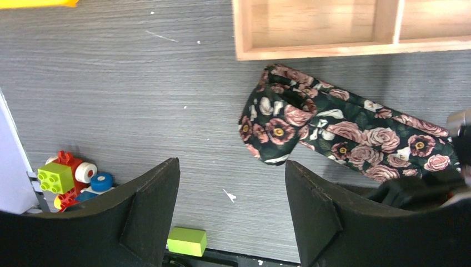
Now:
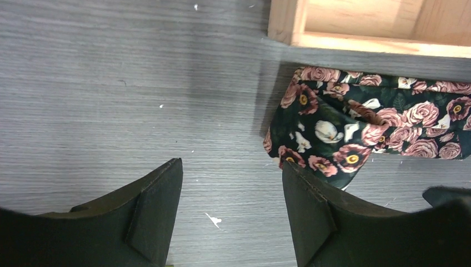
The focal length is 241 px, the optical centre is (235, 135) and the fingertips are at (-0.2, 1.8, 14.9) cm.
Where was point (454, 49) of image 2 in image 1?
[372, 48]
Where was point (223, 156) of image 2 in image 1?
[229, 143]
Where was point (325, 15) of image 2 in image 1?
[286, 33]
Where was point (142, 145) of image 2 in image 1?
[176, 134]
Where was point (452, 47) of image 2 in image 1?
[370, 47]
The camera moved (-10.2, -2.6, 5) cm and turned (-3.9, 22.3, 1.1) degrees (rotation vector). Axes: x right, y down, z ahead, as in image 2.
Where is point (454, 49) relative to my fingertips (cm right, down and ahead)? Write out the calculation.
In image 1: (372, 48)
Lens distortion: small
Without the rotation = (372, 48) rotated by (3.9, -22.3, -1.1) degrees = (266, 40)
Disparity in x = 266 - 454 = -188 px
Pixels from centre = 266 - 235 = 31 px
Depth = (focal length * move right - pixels from centre * move ahead) / disparity = (241 * (-10.2) - 31 * 5) / (-188) = (-2458.2 - 155) / (-188) = -2613.2 / (-188) = 13.9 cm
Right of the camera ~ 12.8 cm
Down from the camera ~ -5.0 cm
From the fingertips = (right, down, depth) - fingertips = (12.8, -5.0, 13.9) - (-0.2, 1.8, 14.9) = (13.0, -6.8, -1.0) cm
Between the fingers? no
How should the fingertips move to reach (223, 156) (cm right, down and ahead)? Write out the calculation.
In image 1: (229, 143)
Lens distortion: small
Without the rotation = (229, 143) rotated by (3.9, -22.3, -1.1) degrees = (129, 127)
Disparity in x = 129 - 223 = -94 px
Pixels from centre = 129 - 235 = -106 px
Depth = (focal length * move right - pixels from centre * move ahead) / disparity = (241 * (-10.2) - (-106) * 5) / (-94) = (-2458.2 - (-530)) / (-94) = -1928.2 / (-94) = 20.5 cm
Right of the camera = (x - centre x) * depth / focal length = (223 - 235) * 20.5 / 241 = -1.0 cm
Down from the camera = (y - centre y) * depth / focal length = (156 - 135) * 20.5 / 241 = 1.8 cm
From the fingertips = (right, down, depth) - fingertips = (-1.0, 1.8, 20.5) - (-0.2, 1.8, 14.9) = (-0.8, 0.0, 5.6) cm
Between the fingers? no
